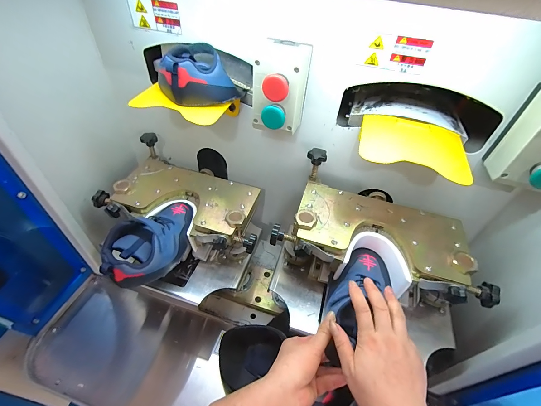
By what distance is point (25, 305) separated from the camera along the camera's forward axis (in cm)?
66.6

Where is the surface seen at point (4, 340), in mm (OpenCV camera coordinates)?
(-630, 327, 637)

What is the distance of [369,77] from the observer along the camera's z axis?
1.366ft

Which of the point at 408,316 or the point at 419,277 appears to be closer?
the point at 419,277

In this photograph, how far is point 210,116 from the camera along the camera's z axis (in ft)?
1.460

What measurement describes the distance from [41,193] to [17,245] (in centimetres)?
26.8

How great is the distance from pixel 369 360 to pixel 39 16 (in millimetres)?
676

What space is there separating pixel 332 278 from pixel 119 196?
0.440 metres

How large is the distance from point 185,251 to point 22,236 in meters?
0.404

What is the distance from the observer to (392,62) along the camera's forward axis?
0.393m

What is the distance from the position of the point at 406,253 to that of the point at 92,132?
651 millimetres

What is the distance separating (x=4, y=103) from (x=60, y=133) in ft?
0.397

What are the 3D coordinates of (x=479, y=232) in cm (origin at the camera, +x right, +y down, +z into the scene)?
(42.0, 6.0, 53.9)

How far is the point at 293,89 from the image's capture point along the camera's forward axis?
394 millimetres

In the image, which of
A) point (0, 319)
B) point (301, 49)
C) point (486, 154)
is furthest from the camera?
point (0, 319)

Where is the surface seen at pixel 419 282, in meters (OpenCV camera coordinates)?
(0.228, 0.121, 0.410)

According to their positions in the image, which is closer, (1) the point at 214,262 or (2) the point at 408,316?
(2) the point at 408,316

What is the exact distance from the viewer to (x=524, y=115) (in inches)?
14.61

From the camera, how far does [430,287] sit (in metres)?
0.406

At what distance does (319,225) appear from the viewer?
1.484ft

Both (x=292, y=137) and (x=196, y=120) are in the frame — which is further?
(x=292, y=137)

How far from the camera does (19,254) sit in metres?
0.614

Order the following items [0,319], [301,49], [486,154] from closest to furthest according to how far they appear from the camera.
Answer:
[301,49]
[486,154]
[0,319]
